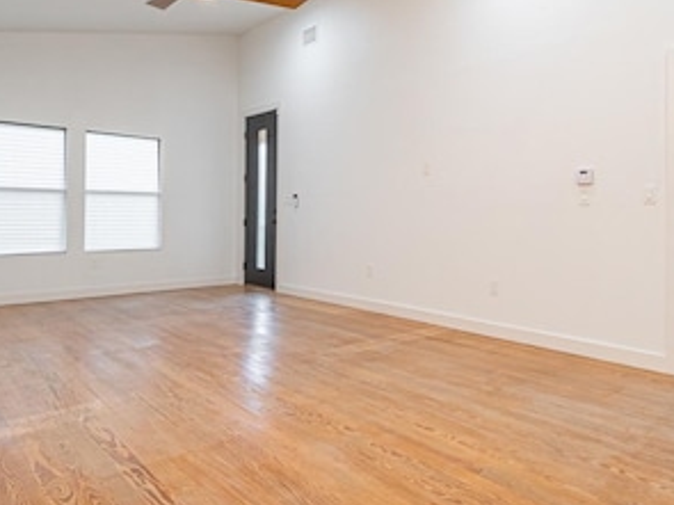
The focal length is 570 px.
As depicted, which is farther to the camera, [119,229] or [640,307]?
[119,229]

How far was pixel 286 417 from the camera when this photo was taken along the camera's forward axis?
3.03 metres

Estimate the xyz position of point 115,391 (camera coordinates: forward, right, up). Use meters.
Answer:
(3.61, -1.22, -0.78)

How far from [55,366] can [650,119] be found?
14.1ft

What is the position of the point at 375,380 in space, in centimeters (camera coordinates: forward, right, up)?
(359, 28, -77)

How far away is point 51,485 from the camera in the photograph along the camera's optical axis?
2.43 meters

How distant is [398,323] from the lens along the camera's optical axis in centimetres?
533

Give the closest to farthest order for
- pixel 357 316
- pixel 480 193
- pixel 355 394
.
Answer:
pixel 355 394, pixel 480 193, pixel 357 316

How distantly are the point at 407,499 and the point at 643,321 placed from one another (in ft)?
7.44

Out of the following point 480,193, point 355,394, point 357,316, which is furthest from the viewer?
point 357,316

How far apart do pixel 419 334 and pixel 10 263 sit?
5.00 m

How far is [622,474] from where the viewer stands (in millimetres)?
2186

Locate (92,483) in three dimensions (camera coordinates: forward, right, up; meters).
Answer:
(2.43, -0.89, -0.86)

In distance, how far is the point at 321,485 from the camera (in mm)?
2275

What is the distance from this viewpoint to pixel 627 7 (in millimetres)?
3454

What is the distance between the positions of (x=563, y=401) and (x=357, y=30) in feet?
14.6

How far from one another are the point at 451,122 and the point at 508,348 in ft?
6.68

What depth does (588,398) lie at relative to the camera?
3.05 meters

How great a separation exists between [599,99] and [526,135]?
0.67 m

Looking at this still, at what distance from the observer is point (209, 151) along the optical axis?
822cm

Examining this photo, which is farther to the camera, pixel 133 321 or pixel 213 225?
pixel 213 225

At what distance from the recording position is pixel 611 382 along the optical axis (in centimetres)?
330

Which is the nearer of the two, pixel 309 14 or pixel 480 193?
pixel 480 193
